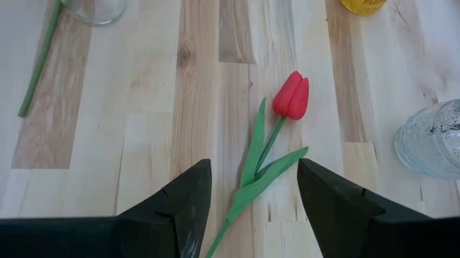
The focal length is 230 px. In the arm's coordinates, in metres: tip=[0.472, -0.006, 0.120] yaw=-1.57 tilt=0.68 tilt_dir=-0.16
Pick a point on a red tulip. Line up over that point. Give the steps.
Red tulip: at (292, 96)
Where the gripper would land: (228, 186)
Offset right in the image: about 0.054 m
Offset up in the image: about 0.081 m
Image right, in the arm's axes = (cos(yaw), sin(yaw)) = (cos(-1.57), sin(-1.57)) = (0.001, -1.000)
Image up, in the arm's axes = (-sin(yaw), cos(yaw)) = (1.000, 0.001)
Move = offset right * image right + offset up * image up = 0.054 * (0.001, -1.000) + 0.081 * (1.000, 0.001) = (0.081, -0.054) m
Target = tip + move = (0.472, -0.006) + (0.081, -0.054) = (0.553, -0.060) m
Length of the move = sqrt(0.081^2 + (-0.054)^2) = 0.097 m
Already lined up (within 0.02 m)? 0.097 >= 0.02, so no
